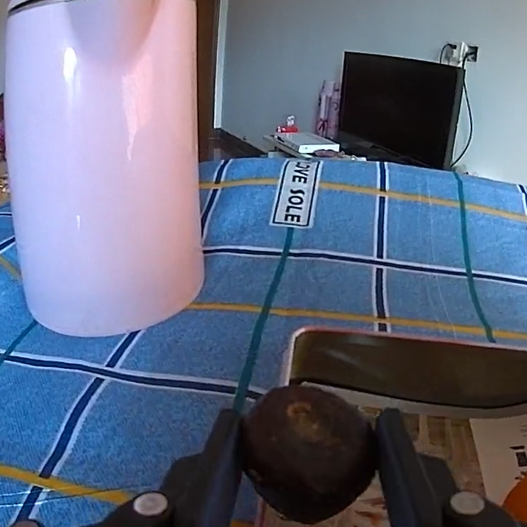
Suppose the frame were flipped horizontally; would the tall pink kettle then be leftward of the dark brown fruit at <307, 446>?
no
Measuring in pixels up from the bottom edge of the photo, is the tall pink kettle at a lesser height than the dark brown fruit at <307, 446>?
no
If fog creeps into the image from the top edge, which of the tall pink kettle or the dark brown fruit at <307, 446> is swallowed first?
the tall pink kettle
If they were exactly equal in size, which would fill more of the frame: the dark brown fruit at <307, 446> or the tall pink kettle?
the dark brown fruit
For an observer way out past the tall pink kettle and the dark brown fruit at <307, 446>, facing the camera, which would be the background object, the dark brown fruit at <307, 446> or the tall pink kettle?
the dark brown fruit
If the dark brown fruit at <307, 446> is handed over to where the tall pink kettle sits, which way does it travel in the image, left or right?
left
